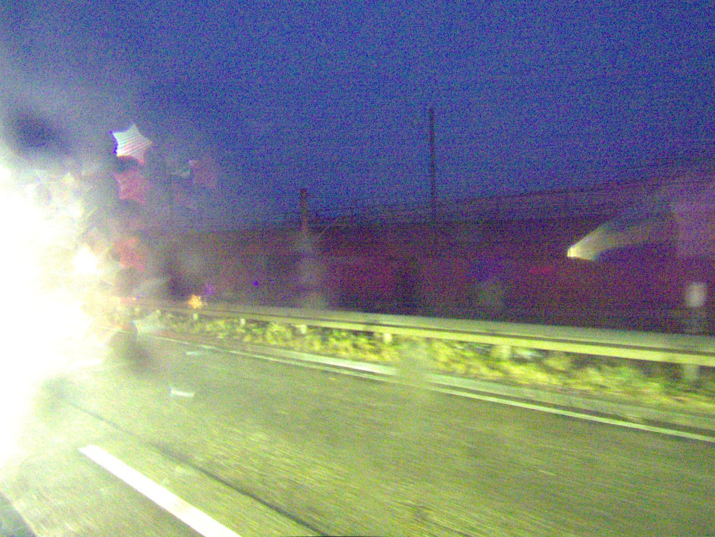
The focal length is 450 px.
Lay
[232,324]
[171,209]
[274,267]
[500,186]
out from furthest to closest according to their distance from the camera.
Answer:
[171,209]
[274,267]
[500,186]
[232,324]

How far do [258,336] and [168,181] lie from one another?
40.7 m

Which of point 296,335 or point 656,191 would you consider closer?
point 296,335

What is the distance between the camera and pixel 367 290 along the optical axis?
31.9m

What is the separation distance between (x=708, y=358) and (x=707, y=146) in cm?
1904

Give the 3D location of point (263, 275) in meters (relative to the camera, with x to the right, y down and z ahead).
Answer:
(-8.55, 0.67, 40.09)

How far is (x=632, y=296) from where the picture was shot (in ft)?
69.3

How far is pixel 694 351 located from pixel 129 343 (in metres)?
9.42

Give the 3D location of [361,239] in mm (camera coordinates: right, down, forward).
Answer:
(163, -1340, 21432)

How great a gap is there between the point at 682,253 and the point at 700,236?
6.77 ft

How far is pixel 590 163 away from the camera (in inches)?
862

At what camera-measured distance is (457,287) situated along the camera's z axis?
1066 inches

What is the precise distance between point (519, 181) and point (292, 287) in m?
20.3

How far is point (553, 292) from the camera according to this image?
76.8ft

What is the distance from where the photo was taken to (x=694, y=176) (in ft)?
63.8

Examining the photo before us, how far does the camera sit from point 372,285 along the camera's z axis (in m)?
31.5

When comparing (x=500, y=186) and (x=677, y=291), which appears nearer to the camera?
(x=677, y=291)

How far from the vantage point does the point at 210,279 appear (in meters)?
46.4

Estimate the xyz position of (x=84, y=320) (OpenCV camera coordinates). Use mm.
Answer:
(-8357, 1540, 13275)

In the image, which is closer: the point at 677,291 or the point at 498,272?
the point at 677,291

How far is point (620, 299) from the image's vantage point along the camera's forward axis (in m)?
21.4

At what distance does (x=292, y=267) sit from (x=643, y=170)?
82.9 feet

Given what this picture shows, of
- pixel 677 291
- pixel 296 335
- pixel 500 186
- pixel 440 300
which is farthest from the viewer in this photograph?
pixel 440 300
